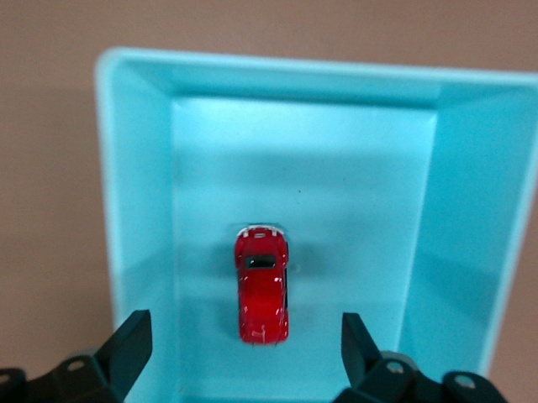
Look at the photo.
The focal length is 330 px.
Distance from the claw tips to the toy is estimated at 4 inches.
